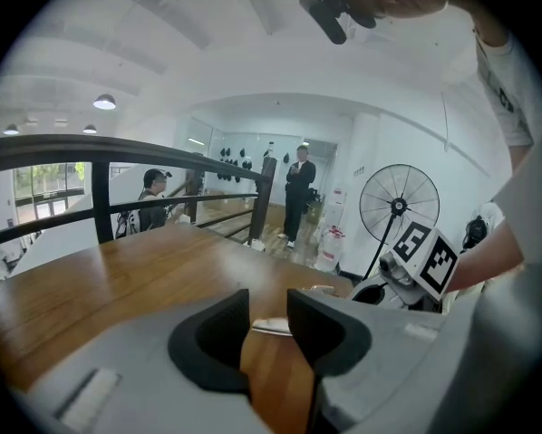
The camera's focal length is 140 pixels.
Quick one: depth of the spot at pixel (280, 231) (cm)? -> Estimated at 289.7 centimeters.
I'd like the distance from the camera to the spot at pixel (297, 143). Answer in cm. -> About 319.2 centimeters from the camera.
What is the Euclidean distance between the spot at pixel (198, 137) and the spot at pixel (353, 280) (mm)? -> Somewhere around 4397 millimeters.
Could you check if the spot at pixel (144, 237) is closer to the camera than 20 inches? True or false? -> true
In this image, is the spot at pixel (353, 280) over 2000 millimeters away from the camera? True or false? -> false
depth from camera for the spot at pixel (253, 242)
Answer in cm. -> The spot at pixel (253, 242) sits about 178.2 centimeters away.
